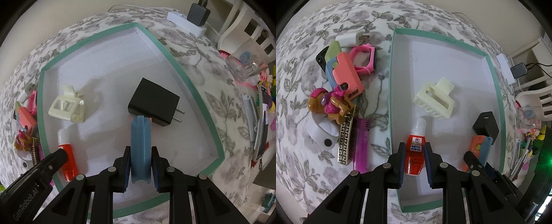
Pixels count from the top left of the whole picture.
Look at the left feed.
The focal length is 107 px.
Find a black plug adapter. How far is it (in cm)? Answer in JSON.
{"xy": [153, 102], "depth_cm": 11.5}
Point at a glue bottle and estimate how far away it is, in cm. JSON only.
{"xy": [68, 155], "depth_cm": 11.4}
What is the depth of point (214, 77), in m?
0.157
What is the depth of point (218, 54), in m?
0.173
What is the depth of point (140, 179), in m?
0.091
